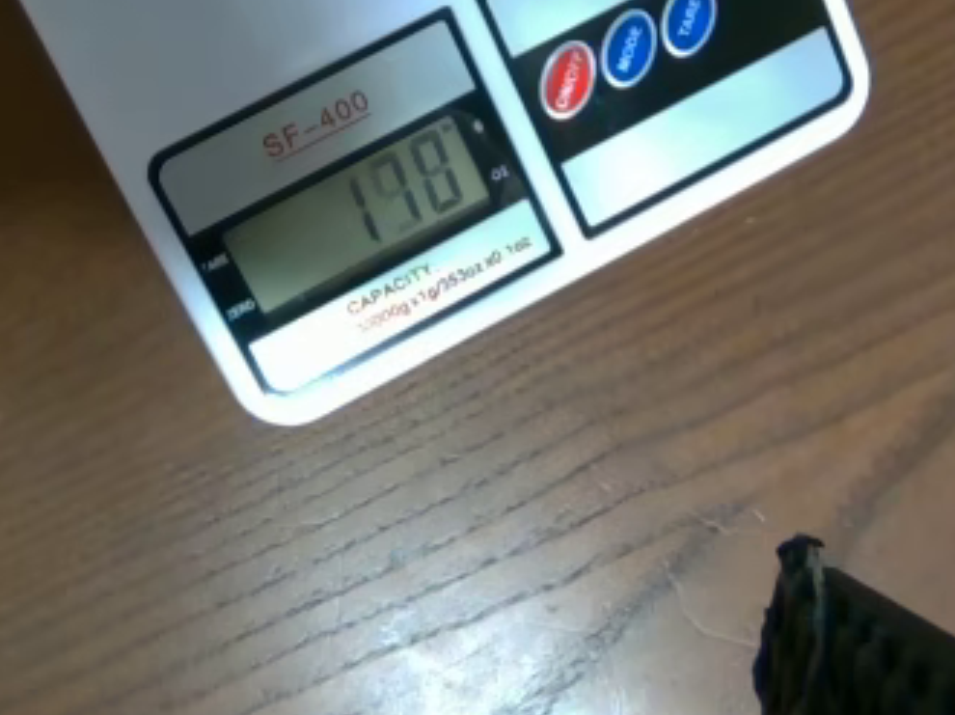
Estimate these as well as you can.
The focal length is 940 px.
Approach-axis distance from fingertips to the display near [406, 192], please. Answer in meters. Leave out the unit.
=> 0.107
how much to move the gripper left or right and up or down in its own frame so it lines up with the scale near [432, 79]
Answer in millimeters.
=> right 17, up 27
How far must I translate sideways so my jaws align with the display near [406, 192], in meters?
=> right 0.012
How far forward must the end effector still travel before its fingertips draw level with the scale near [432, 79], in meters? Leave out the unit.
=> 0.115
